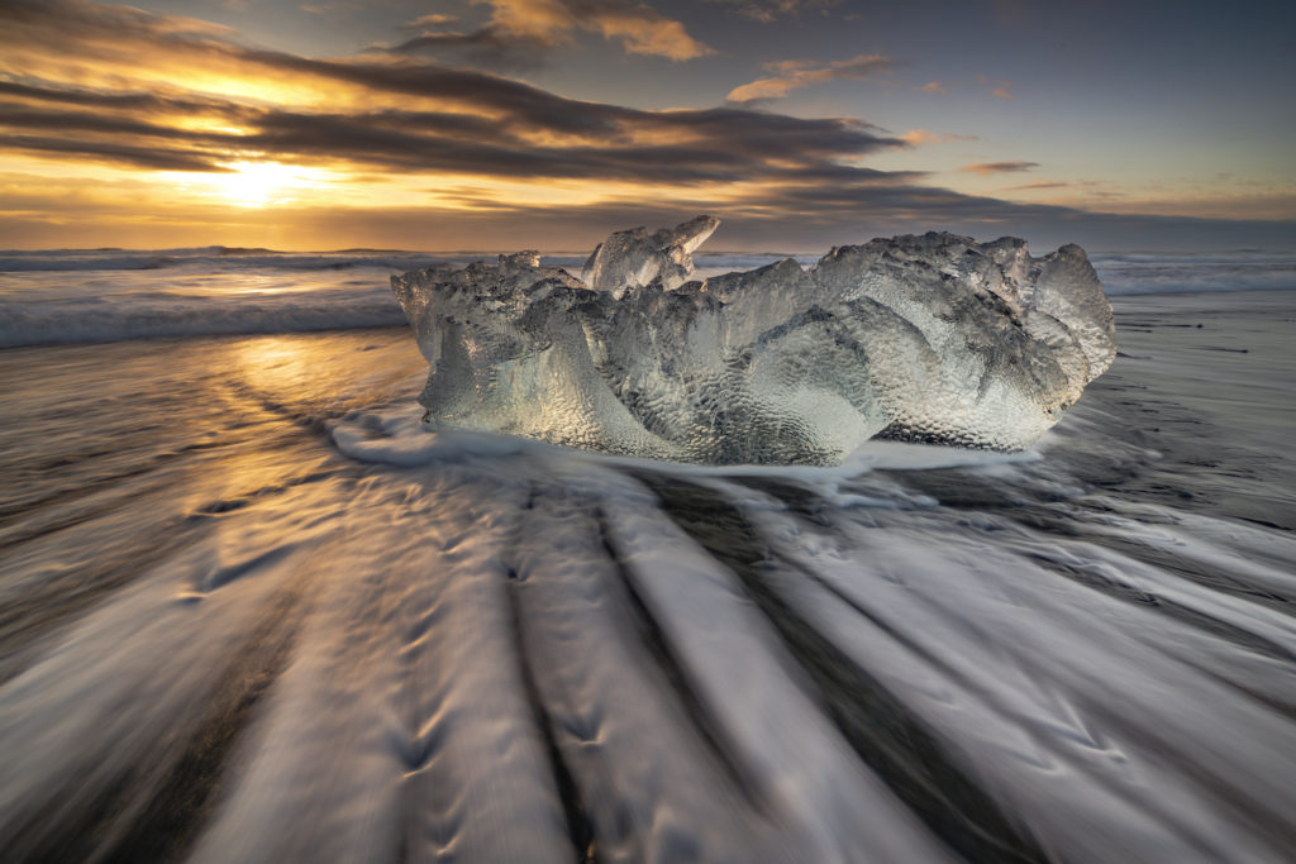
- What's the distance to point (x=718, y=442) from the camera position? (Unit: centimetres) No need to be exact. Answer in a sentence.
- The depth of point (x=718, y=442) is 208cm.
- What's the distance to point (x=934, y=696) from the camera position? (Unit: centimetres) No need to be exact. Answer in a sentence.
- The depth of point (x=934, y=696) is 115cm.
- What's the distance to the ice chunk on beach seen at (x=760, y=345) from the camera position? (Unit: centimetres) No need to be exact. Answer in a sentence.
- The depth of the ice chunk on beach seen at (x=760, y=345) is 202cm.
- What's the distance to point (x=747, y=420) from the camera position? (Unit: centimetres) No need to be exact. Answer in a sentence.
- The depth of point (x=747, y=420) is 206cm.
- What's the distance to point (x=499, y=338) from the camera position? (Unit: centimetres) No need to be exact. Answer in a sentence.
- The depth of point (x=499, y=338) is 217cm.
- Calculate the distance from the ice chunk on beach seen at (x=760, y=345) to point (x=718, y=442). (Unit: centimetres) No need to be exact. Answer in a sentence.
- A straight line from the ice chunk on beach seen at (x=760, y=345) to point (x=718, y=442) would be 32cm long.
